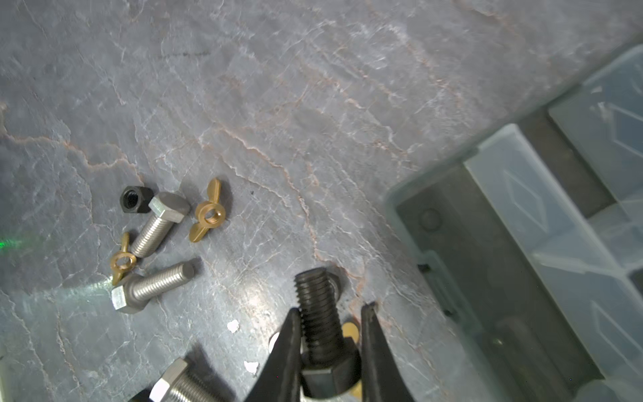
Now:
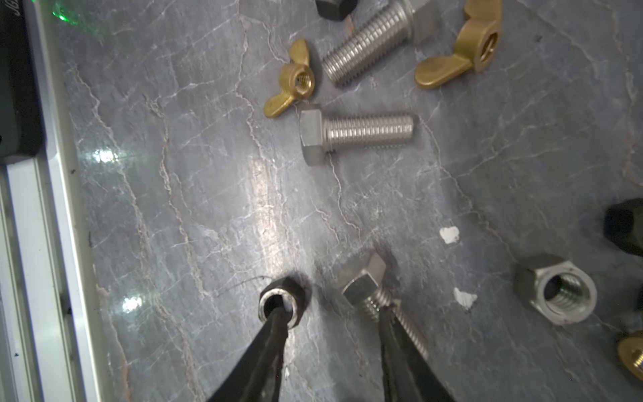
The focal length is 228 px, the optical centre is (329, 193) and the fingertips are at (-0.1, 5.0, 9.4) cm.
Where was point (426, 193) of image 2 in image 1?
[214, 303]
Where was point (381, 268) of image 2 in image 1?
[180, 369]
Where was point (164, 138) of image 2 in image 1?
[57, 316]
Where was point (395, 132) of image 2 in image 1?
[174, 279]
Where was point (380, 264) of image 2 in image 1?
[179, 366]
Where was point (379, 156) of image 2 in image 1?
[184, 288]
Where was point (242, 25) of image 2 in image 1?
[95, 230]
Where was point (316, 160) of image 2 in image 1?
[133, 311]
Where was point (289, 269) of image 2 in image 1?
[145, 383]
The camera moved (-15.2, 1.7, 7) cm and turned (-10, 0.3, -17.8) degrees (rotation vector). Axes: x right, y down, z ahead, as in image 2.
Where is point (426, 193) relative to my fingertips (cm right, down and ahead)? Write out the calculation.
In image 1: (214, 303)
Lens distortion: small
Corrected for the turn = (214, 303) rotated by (10, -0.3, 17.8) degrees = (198, 221)
Shift in x = 198 - 426 = -228 px
Pixels from centre = 198 - 329 = -131 px
Depth = (focal length * move right - pixels from centre * move ahead) / shift = (228 * (-15.2) - (-131) * 7) / (-228) = (-3465.6 - (-917)) / (-228) = -2548.6 / (-228) = 11.2 cm
Right of the camera = (x - centre x) * depth / focal length = (426 - 329) * 11.2 / 228 = 4.8 cm
Down from the camera = (y - centre y) * depth / focal length = (193 - 193) * 11.2 / 228 = 0.0 cm
From the fingertips = (right, down, depth) - fingertips = (4.8, 0.0, 11.2) - (-0.1, 5.0, 9.4) = (4.9, -5.0, 1.8) cm
Would the fingertips close on that exact spot? no
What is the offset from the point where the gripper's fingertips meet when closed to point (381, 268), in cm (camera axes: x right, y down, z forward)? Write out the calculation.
In image 1: (180, 369)
Lens distortion: small
Corrected for the turn = (180, 369) rotated by (10, -0.3, 17.8) degrees = (155, 267)
Shift in x = 155 - 381 = -226 px
Pixels from centre = 155 - 329 = -174 px
Depth = (focal length * move right - pixels from centre * move ahead) / shift = (228 * (-15.2) - (-174) * 7) / (-226) = (-3465.6 - (-1218)) / (-226) = -2247.6 / (-226) = 9.9 cm
Right of the camera: about 2.3 cm
Down from the camera: about 3.1 cm
From the fingertips = (right, down, depth) - fingertips = (2.3, 3.1, 9.9) - (-0.1, 5.0, 9.4) = (2.4, -1.9, 0.5) cm
Would the fingertips close on that exact spot? maybe
